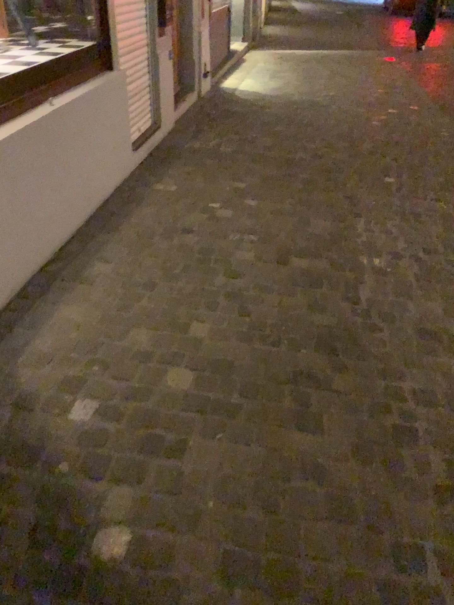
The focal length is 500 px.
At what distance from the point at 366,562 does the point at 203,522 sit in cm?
43

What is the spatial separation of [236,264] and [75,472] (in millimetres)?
1393

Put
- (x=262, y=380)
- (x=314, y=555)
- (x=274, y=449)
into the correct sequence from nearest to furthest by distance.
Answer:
(x=314, y=555)
(x=274, y=449)
(x=262, y=380)

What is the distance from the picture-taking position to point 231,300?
2.28 meters

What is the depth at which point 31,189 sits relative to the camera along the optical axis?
2.23 metres

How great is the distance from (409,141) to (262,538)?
4.34 metres

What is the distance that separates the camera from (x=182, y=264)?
2518 millimetres

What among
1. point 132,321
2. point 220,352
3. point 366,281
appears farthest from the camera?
point 366,281

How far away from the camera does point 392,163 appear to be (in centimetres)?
418

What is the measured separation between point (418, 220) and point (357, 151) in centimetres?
145

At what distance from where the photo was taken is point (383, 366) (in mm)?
1964

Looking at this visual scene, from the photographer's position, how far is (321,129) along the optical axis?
4965mm

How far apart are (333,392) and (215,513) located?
66cm

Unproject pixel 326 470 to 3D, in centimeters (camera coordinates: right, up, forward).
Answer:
(31, -53, 152)

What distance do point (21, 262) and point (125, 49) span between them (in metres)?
1.84

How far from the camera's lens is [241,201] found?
10.7 feet

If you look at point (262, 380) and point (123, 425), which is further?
point (262, 380)

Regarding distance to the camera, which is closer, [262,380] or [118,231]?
[262,380]

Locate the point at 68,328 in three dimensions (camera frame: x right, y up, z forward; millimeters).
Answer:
(-637, -132, 2014)

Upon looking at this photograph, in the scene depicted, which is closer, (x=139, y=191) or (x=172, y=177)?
(x=139, y=191)

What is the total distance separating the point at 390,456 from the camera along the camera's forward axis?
5.19ft

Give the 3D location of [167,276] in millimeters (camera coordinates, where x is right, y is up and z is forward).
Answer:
(-282, 94, 2410)

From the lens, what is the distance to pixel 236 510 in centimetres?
138
